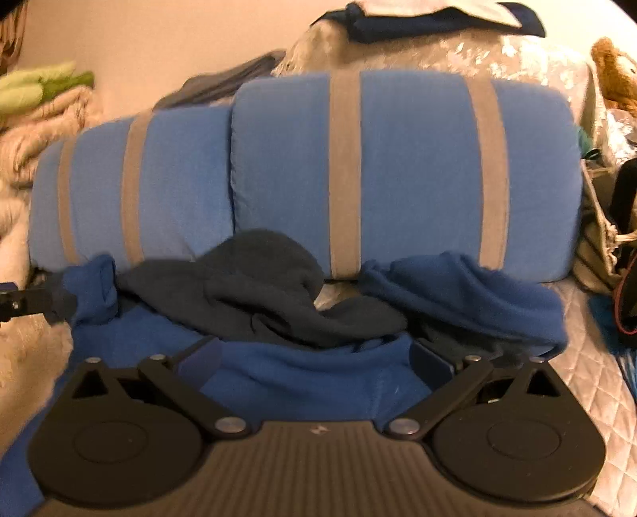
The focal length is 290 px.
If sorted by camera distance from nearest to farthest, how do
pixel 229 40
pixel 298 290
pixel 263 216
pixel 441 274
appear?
pixel 441 274, pixel 298 290, pixel 263 216, pixel 229 40

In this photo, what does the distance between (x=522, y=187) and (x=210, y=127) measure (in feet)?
1.66

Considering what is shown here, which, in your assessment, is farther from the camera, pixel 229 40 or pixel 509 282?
pixel 229 40

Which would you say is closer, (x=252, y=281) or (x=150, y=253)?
(x=252, y=281)

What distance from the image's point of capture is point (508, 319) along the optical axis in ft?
0.70

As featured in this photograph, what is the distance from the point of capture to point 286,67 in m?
0.45

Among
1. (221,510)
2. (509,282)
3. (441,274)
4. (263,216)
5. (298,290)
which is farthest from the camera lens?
(263,216)

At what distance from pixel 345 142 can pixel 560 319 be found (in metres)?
0.34

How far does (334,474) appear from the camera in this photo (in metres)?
0.04

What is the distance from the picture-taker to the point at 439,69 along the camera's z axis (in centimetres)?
39.2

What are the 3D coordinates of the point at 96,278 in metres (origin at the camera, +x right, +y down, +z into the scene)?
(-0.319, 0.013, 0.340)

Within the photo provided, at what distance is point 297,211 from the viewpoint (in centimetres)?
41.2

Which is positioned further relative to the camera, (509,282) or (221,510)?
(509,282)

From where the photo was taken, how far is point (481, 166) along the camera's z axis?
33.6 cm

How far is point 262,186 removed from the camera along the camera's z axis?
41.3cm

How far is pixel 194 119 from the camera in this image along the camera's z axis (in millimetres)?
435

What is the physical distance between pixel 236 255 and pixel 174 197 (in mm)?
178

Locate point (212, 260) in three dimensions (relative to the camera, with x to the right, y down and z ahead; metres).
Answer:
(-0.147, -0.014, 0.401)

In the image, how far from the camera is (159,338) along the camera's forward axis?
340mm

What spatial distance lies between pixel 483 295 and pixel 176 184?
46.4cm

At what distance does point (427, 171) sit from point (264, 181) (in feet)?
0.76

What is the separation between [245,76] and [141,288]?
1.408 feet

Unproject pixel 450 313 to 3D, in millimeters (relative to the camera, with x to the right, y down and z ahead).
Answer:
(126, 41, 250)
